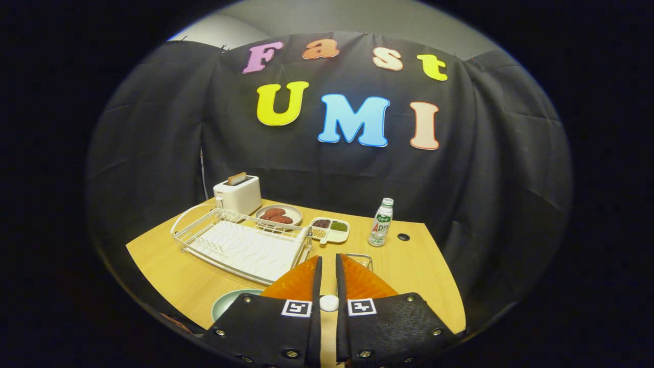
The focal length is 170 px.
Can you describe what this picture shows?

A fisheye view from a gripper shows a wooden table with a white toaster, a dish rack, plates of food and a bottle, in front of a black curtain with colorful letters on it.

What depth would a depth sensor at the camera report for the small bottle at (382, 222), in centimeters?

50.8 cm.

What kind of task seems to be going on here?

It looks like a gripper is being used for a kitchen-style task at a table set with food and dishware.

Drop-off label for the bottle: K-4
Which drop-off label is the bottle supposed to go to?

The bottle should go to K-4.

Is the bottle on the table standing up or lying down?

The bottle is standing upright.

